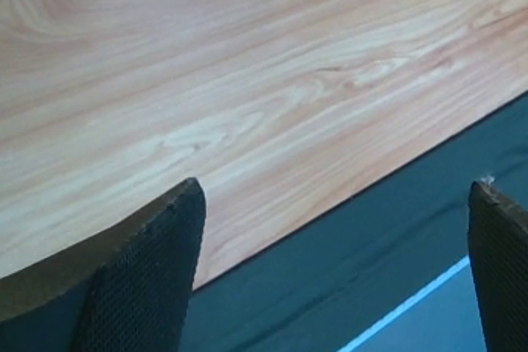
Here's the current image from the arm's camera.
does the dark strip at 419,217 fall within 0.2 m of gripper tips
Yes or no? no
